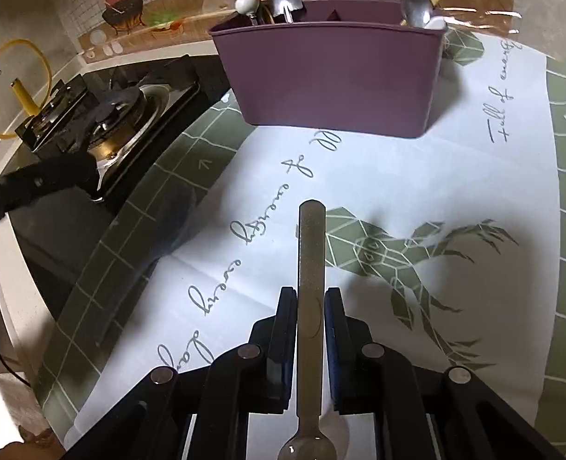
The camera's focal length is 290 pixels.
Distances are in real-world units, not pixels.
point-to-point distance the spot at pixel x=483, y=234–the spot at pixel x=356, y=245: 3.8 inches
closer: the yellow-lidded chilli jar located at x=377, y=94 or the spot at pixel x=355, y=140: not found
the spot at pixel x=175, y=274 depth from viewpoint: 8.2 inches
